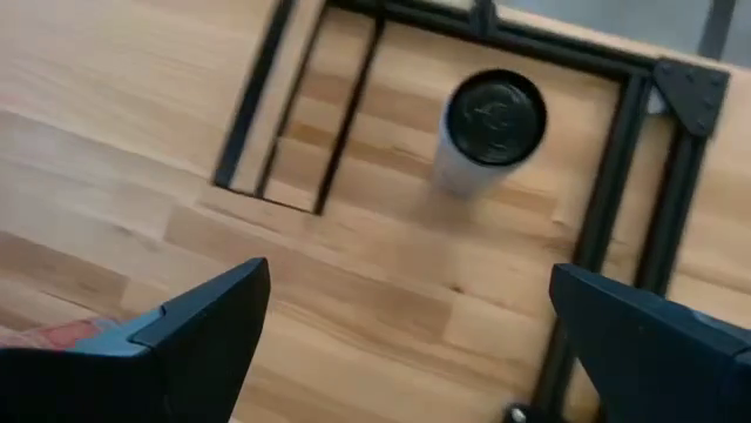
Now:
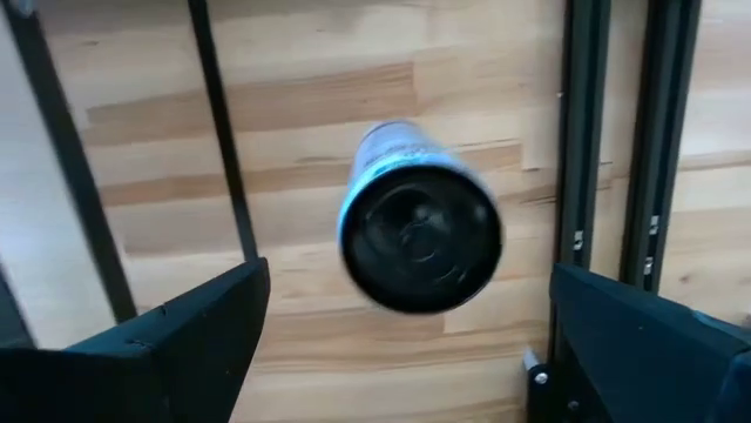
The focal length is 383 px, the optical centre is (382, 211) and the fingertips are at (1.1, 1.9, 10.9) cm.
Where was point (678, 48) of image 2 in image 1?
[688, 172]
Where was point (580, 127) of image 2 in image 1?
[604, 198]
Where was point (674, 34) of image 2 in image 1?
[686, 160]
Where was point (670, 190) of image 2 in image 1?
[667, 282]
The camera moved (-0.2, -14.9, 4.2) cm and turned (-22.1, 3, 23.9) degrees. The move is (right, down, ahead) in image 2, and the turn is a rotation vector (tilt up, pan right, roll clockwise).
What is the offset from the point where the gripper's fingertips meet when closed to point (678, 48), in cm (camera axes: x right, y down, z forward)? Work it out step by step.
Same point in image 1: (688, 172)
Lens distortion: small
With the camera's turn undone = (688, 172) rotated by (22.1, -3, -23.9) degrees = (631, -127)
Disparity in y = -127 - 48 = -175 px
Pixels from centre = -127 - 211 = -338 px
Depth = (focal length * move down - pixels from centre * move ahead) / disparity = (383 * (-14.9) - (-338) * 4.2) / (-175) = (-5706.7 - (-1419.6)) / (-175) = -4287.1 / (-175) = 24.5 cm
Right of the camera ≈ 19.2 cm
Down from the camera ≈ -10.6 cm
Offset = (right, down, depth) - fingertips = (19.2, -10.6, 24.5) - (1.1, 1.9, 10.9) = (18.1, -12.5, 13.6) cm
Would closing now pinch that exact spot? no
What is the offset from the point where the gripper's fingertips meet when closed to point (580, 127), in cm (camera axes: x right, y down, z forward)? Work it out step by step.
Same point in image 1: (604, 198)
Lens distortion: small
With the camera's turn undone = (604, 198) rotated by (22.1, -3, -23.9) degrees = (548, -53)
Disparity in y = -53 - 127 = -180 px
Pixels from centre = -53 - 211 = -264 px
Depth = (focal length * move down - pixels from centre * move ahead) / disparity = (383 * (-14.9) - (-264) * 4.2) / (-180) = (-5706.7 - (-1108.8)) / (-180) = -4597.9 / (-180) = 25.5 cm
Right of the camera = (x - centre x) * depth / focal length = (580 - 382) * 25.5 / 383 = 13.2 cm
Down from the camera = (y - centre y) * depth / focal length = (127 - 211) * 25.5 / 383 = -5.6 cm
Offset = (right, down, depth) - fingertips = (13.2, -5.6, 25.5) - (1.1, 1.9, 10.9) = (12.1, -7.5, 14.6) cm
Would closing now pinch that exact spot? no
